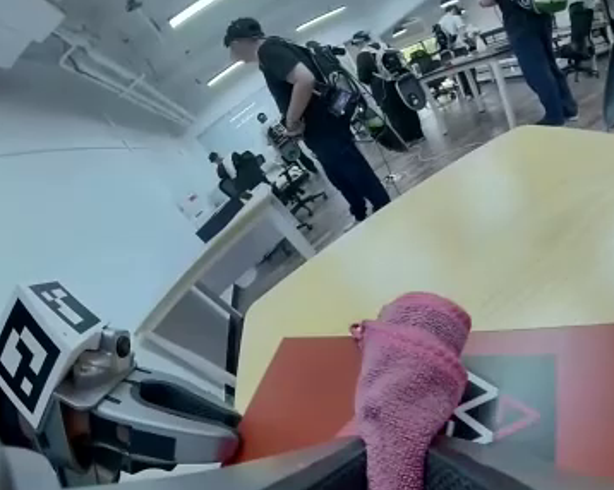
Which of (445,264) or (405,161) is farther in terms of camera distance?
(405,161)

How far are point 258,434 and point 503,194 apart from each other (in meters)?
0.34

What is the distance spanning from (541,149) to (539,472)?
1.334 ft

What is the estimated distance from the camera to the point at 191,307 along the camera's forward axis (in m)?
2.01

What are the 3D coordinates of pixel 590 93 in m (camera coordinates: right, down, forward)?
(2.970, -2.082, 1.753)

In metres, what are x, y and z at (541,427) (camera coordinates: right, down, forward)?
(0.087, 0.070, 0.056)

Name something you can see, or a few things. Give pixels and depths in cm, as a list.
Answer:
- pink cloth (412, 372): 7.8 cm

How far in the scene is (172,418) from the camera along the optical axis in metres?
0.16

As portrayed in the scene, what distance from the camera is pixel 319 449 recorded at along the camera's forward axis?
75mm

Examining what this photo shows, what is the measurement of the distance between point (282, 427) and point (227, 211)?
4.863 feet

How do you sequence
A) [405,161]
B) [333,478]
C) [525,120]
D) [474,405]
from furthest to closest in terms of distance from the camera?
[405,161]
[525,120]
[474,405]
[333,478]

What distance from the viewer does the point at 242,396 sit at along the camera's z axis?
28.0cm

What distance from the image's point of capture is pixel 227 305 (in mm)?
2336

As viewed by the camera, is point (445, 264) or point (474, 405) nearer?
point (474, 405)

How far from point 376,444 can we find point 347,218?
2.64m

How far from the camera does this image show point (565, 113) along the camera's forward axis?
1.52 metres

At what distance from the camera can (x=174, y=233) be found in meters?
2.73

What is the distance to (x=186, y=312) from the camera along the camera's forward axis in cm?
190.5
